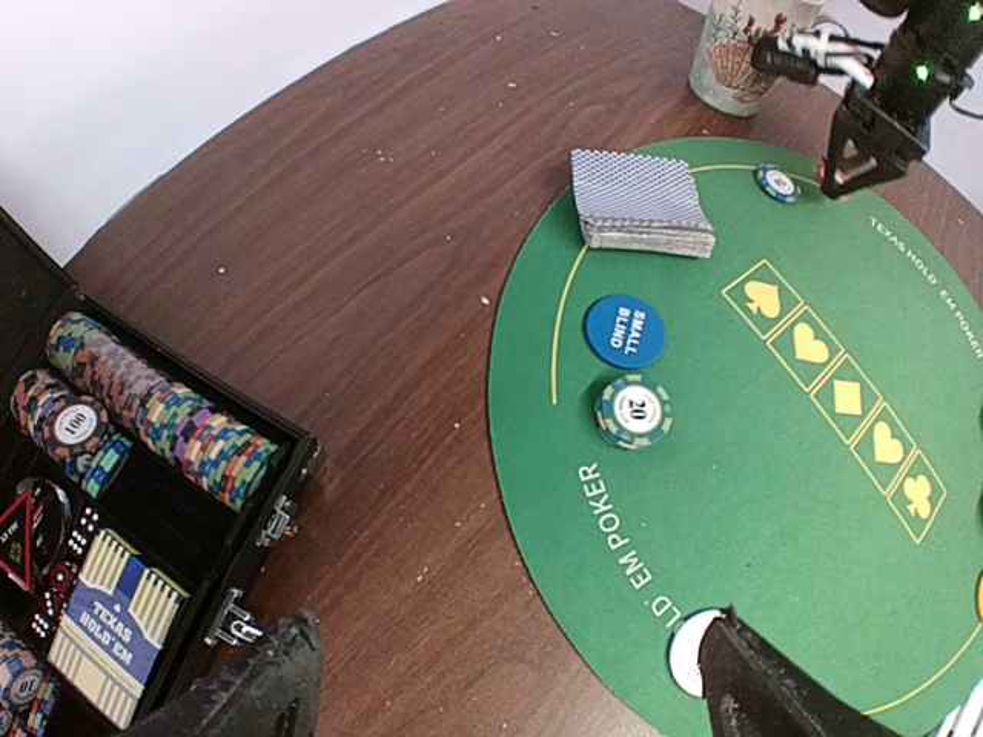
* **gripper advance to level with the blue chip at <625, 330>:** 22.2 cm.
* **the blue chip at <625, 330> sideways distance from gripper:** 6.6 cm right.
